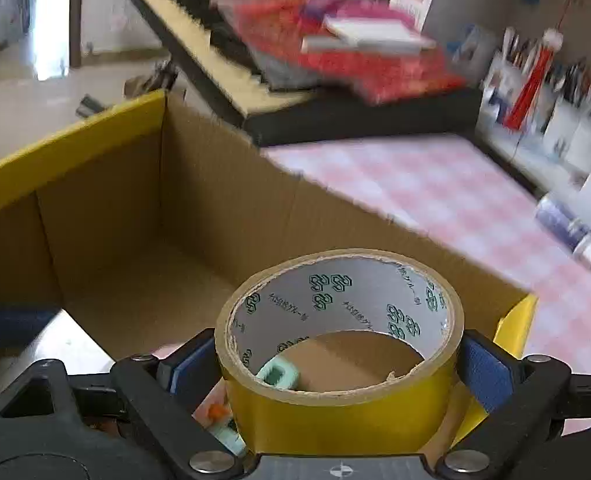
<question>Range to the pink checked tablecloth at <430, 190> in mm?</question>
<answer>Roughly 446 millimeters</answer>
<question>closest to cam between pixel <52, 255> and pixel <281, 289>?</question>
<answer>Pixel <281, 289></answer>
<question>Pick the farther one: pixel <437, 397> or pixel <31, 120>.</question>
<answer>Pixel <31, 120></answer>
